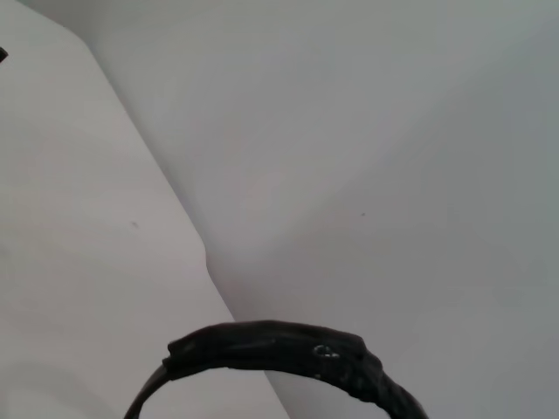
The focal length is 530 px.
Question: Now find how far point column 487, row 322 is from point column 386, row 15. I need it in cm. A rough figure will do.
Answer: It comes to 31 centimeters.

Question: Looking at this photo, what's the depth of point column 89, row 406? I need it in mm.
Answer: 317 millimeters or so.

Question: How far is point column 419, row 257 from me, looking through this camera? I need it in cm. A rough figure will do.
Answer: It's 47 centimeters away.

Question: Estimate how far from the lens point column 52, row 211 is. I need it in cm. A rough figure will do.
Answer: It's 43 centimeters away.

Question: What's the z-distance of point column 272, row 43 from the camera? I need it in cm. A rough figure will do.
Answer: Estimated at 60 centimeters.

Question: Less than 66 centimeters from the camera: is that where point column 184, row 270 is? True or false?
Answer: True

